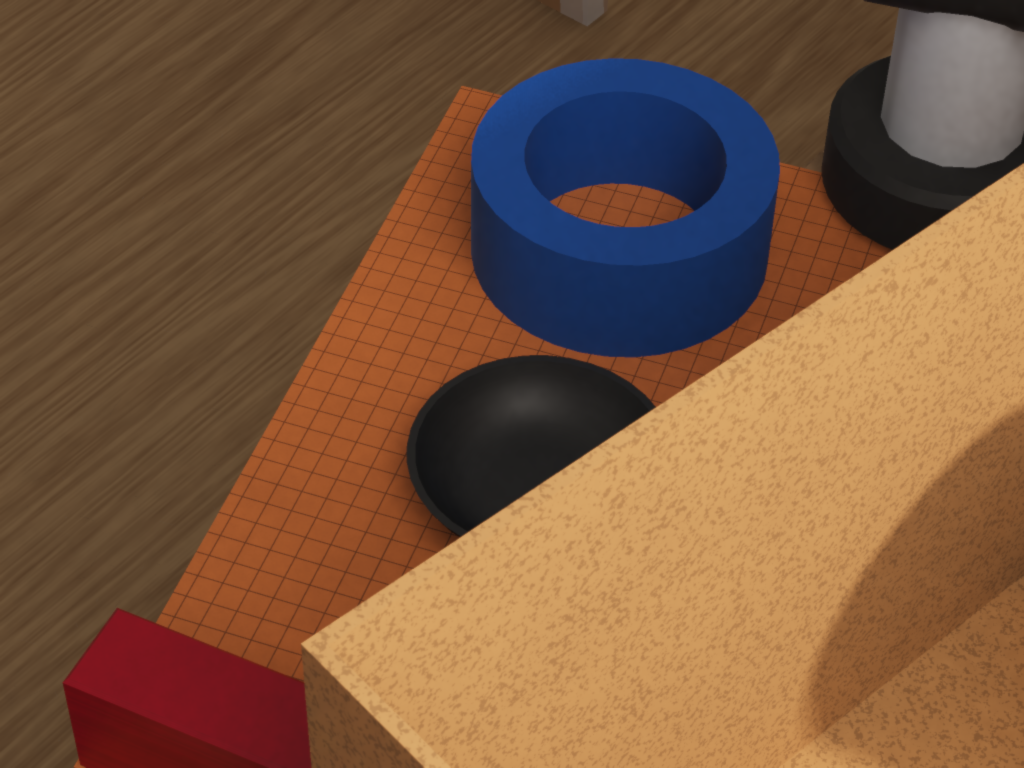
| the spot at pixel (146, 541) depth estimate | 189.2 cm |
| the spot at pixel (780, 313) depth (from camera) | 89.6 cm |
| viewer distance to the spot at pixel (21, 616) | 184.0 cm |
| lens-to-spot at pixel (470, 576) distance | 54.3 cm |
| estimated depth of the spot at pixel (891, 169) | 90.0 cm |
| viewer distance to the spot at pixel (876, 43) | 233.3 cm |
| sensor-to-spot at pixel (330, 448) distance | 84.7 cm |
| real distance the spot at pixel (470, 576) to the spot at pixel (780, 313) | 37.7 cm |
